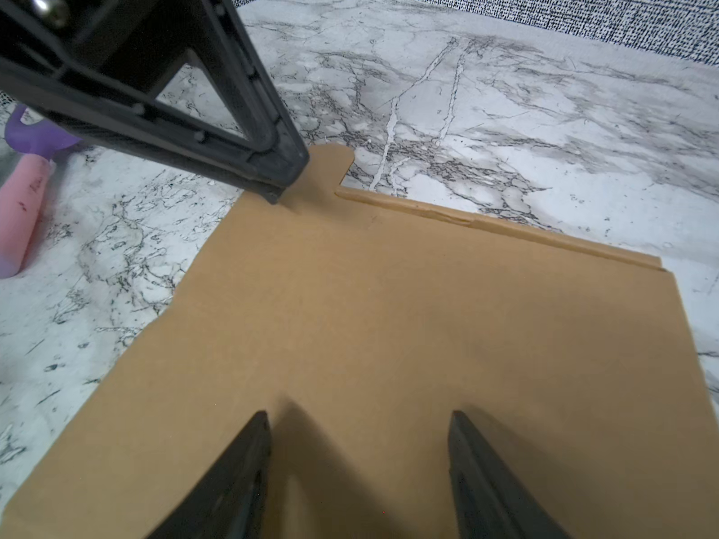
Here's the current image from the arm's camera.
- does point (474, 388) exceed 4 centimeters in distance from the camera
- yes
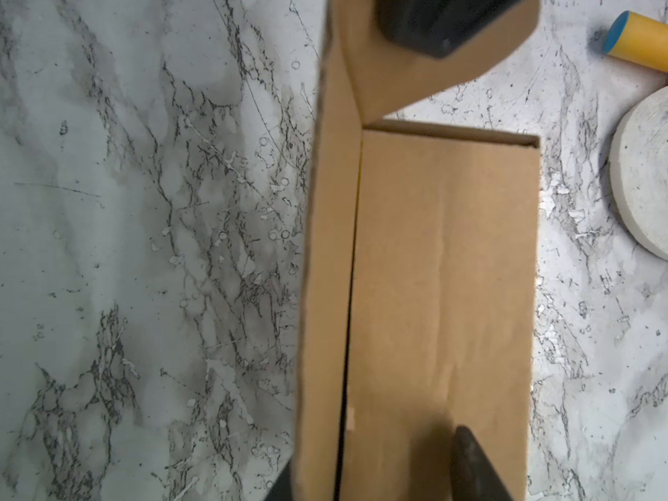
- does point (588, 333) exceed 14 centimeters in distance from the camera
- yes
